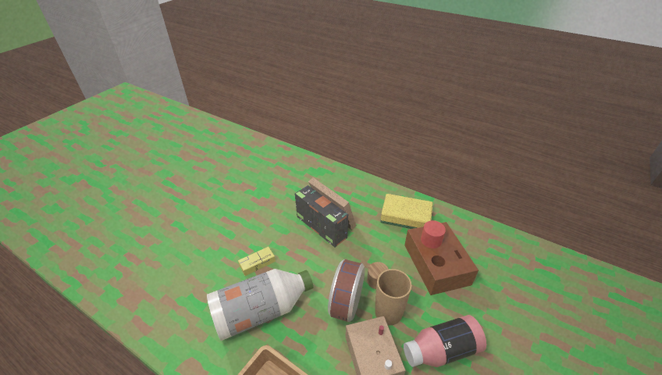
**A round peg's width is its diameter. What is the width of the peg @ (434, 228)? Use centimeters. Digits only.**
3

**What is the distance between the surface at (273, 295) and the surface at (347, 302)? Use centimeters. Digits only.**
10

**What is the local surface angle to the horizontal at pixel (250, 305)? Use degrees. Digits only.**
37

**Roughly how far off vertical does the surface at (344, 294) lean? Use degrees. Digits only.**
50

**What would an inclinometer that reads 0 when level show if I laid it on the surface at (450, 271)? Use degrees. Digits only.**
0

